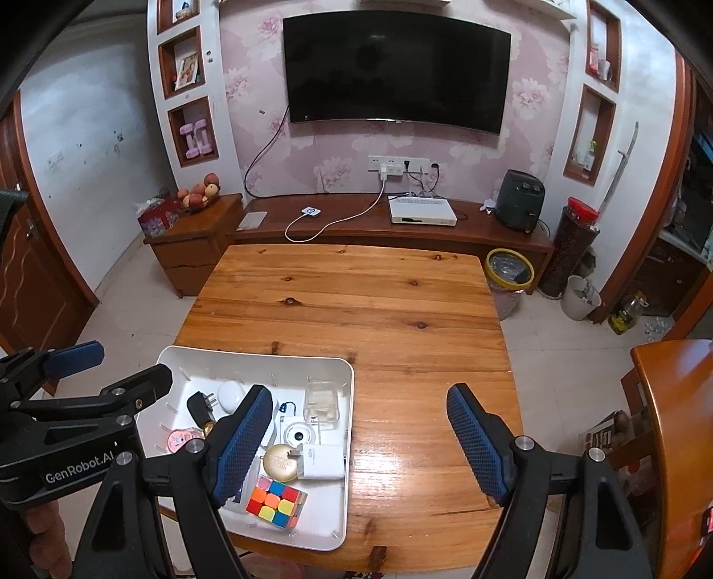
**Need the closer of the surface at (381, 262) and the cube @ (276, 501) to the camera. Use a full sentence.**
Between the surface at (381, 262) and the cube @ (276, 501), the one more in the foreground is the cube @ (276, 501).

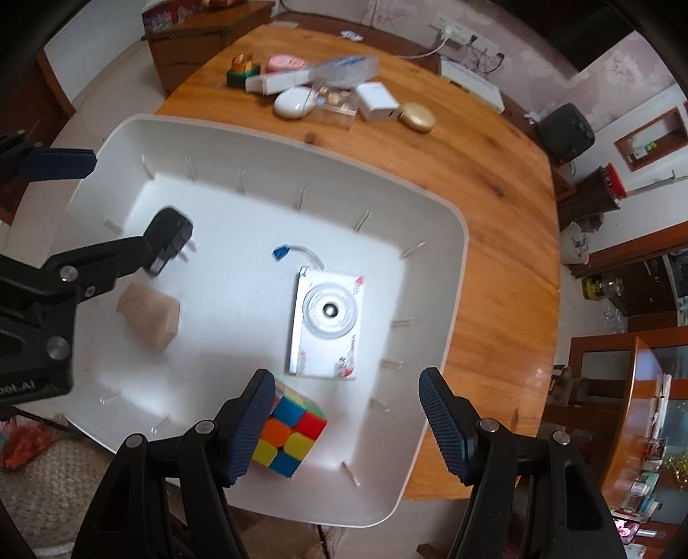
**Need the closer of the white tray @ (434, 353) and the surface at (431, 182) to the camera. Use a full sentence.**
Between the white tray @ (434, 353) and the surface at (431, 182), the one more in the foreground is the white tray @ (434, 353).

